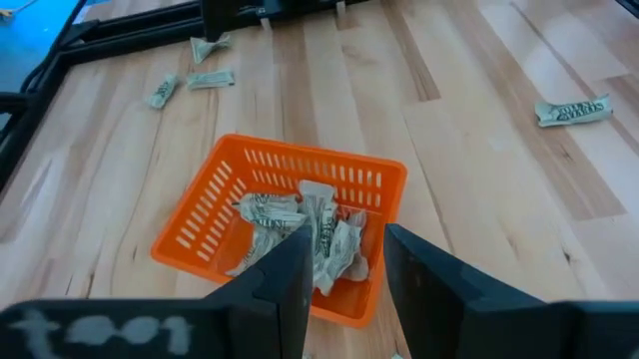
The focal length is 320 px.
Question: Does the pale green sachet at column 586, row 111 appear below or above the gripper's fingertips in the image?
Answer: above

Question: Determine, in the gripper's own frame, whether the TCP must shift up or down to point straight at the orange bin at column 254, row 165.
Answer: down

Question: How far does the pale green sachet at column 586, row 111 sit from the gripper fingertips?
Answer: approximately 0.295 m

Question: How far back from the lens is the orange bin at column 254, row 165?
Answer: approximately 0.279 m

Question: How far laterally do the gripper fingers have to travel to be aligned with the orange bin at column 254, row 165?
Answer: left 0.069 m

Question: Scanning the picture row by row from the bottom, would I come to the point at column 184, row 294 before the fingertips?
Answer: yes

